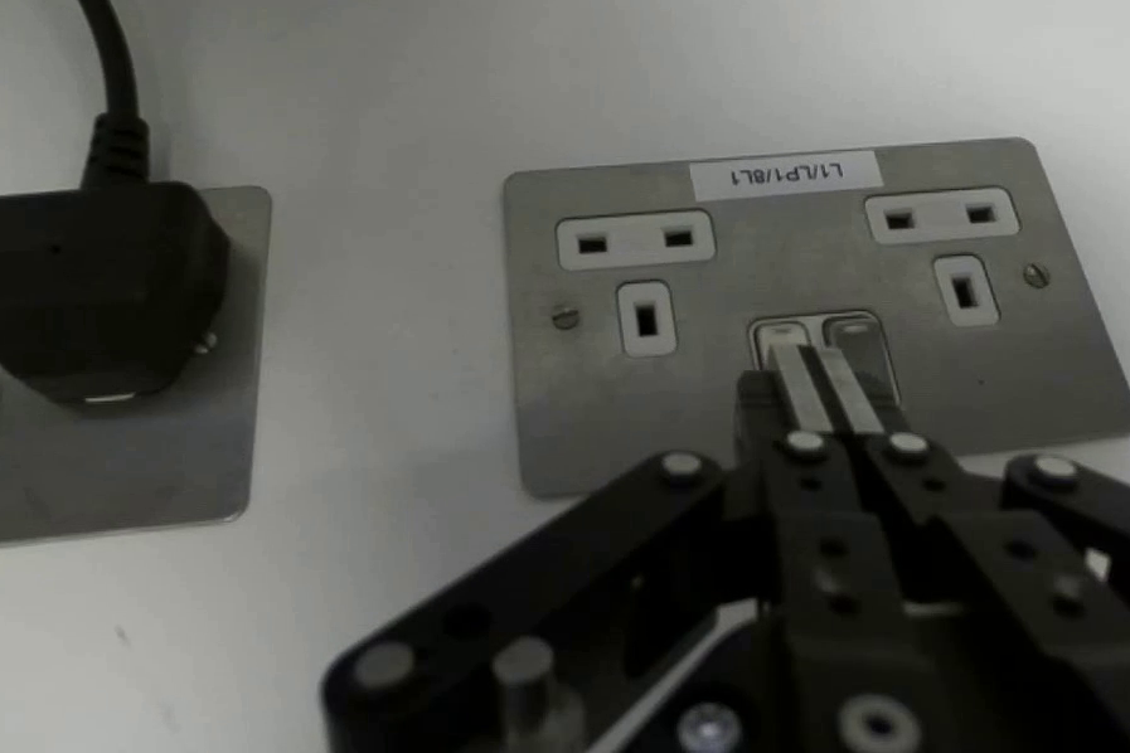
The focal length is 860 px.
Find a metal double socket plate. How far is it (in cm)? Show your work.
Position in the image: (600, 427)
Opposite edges: (510, 337), (1086, 278)
Apparent size = sqrt((1086 - 510)^2 + (337 - 278)^2) = 579 px
Physical size ≈ 14.7 cm
Depth = focal length * physical size / apparent size = 860 * 14.7 / 579 = 21.8 cm
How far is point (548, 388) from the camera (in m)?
0.202
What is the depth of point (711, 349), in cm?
20.9
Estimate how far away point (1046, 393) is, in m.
0.207
